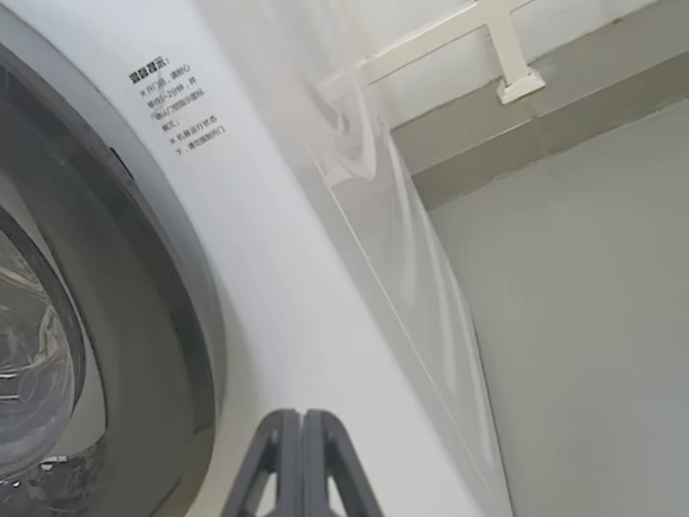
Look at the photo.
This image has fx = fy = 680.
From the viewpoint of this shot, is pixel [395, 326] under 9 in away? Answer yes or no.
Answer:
no
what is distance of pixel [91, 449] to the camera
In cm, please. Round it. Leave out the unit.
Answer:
40
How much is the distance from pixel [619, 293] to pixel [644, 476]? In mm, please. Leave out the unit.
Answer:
258
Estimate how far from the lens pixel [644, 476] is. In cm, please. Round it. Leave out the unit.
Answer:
57
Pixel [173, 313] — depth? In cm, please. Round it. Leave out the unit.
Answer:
33
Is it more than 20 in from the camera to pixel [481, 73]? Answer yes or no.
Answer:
yes
